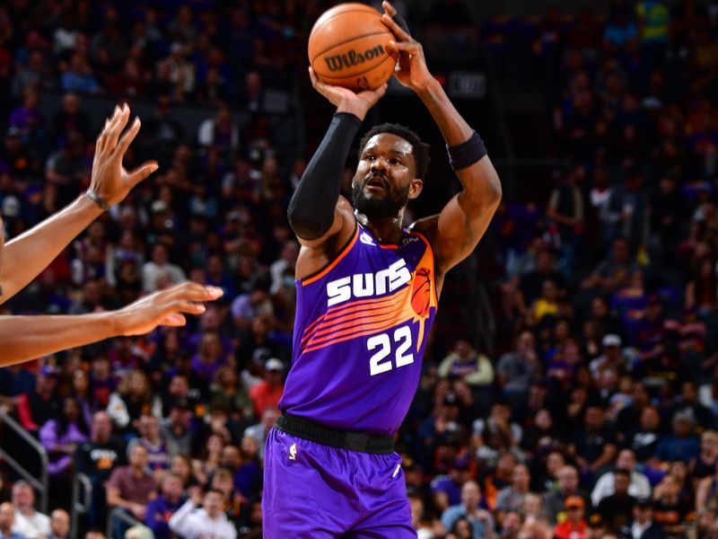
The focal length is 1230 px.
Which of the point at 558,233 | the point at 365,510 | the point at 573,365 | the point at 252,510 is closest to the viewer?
the point at 365,510

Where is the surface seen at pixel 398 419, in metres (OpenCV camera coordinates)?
(0.17, 0.65, 5.38)

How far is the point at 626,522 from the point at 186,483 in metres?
4.81

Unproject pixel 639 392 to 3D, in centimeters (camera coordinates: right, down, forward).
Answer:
(347, 151, 1520)

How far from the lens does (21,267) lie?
15.2 feet

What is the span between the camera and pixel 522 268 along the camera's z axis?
18828 mm

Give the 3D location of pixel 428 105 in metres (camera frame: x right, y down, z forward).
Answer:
(0.31, -0.73, 5.45)

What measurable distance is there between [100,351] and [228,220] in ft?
12.6

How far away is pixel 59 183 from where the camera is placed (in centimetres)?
1681

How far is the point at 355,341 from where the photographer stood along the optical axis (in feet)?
17.2

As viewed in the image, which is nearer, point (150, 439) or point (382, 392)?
point (382, 392)

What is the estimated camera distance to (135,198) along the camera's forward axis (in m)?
17.5

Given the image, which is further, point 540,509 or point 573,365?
point 573,365

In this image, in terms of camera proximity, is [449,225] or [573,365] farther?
[573,365]

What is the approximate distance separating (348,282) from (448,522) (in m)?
8.37

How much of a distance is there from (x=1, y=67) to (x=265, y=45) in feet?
16.3

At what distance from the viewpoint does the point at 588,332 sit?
16.5m

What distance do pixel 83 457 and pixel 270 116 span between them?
9367 millimetres

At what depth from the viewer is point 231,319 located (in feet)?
53.4

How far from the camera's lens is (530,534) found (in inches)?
497

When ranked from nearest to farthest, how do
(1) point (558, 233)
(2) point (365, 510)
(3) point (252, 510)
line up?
(2) point (365, 510) < (3) point (252, 510) < (1) point (558, 233)

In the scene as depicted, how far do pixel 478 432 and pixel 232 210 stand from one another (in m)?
5.33

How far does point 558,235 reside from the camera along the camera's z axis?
63.1ft
